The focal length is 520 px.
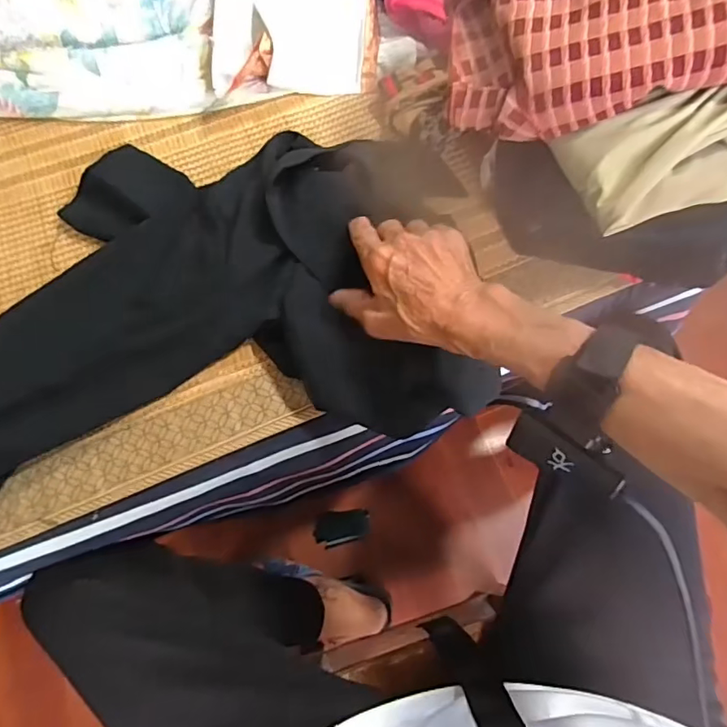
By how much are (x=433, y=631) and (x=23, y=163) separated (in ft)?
2.094

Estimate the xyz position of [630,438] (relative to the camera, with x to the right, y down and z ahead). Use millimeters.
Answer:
(141, 40, 280)

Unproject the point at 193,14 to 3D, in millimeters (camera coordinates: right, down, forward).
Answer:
(-184, -375, 545)

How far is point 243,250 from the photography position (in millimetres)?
436

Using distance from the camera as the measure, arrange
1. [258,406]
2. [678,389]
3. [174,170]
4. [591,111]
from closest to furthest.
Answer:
[678,389] → [591,111] → [258,406] → [174,170]

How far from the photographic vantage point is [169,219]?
0.463 metres

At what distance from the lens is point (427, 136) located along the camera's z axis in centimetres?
49.0

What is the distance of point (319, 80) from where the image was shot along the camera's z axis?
0.547m

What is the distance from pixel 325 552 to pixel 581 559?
0.473 metres

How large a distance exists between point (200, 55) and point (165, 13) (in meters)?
0.059

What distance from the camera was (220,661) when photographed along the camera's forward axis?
17.87 inches

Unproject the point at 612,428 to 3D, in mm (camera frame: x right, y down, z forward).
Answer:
(134, 35, 285)

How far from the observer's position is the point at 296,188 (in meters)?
0.449

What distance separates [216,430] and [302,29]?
1.407ft

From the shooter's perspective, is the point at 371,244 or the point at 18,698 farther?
the point at 18,698

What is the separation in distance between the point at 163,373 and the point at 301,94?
0.335 metres

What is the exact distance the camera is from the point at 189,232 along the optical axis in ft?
1.477

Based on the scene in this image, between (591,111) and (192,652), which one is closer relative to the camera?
(591,111)

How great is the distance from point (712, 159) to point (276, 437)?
0.388 meters

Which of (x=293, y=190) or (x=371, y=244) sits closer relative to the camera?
(x=371, y=244)

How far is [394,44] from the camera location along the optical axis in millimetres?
533

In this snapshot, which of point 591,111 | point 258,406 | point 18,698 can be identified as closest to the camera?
point 591,111

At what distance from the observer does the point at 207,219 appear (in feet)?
1.490
